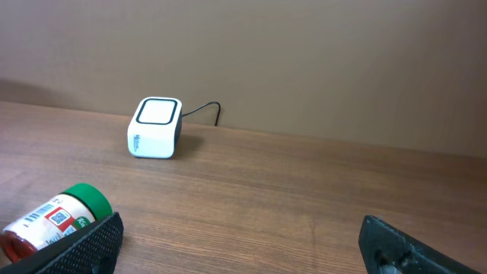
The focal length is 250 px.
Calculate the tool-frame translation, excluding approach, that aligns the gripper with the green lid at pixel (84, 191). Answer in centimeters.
Go 18.4 cm left and 10.6 cm down.

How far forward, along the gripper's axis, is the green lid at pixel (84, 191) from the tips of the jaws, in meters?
0.160 m along the approach axis.

